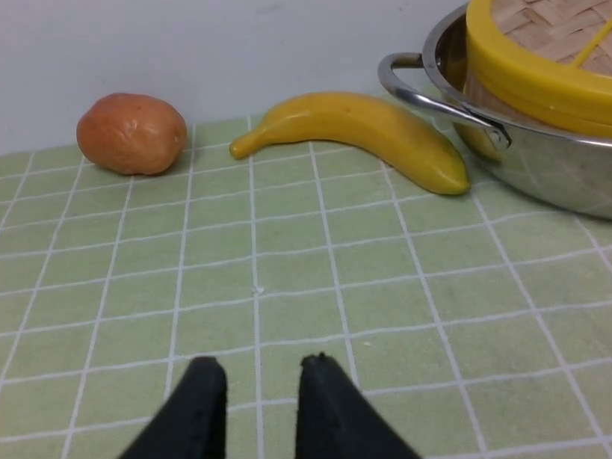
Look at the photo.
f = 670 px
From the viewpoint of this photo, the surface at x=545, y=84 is 370 mm away.
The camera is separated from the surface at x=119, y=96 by 508 mm.
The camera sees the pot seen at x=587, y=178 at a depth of 368 mm.
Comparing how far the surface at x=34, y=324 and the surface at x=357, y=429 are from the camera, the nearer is the surface at x=357, y=429.
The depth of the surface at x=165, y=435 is 85 mm.
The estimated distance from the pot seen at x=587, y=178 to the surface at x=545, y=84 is 54 mm.
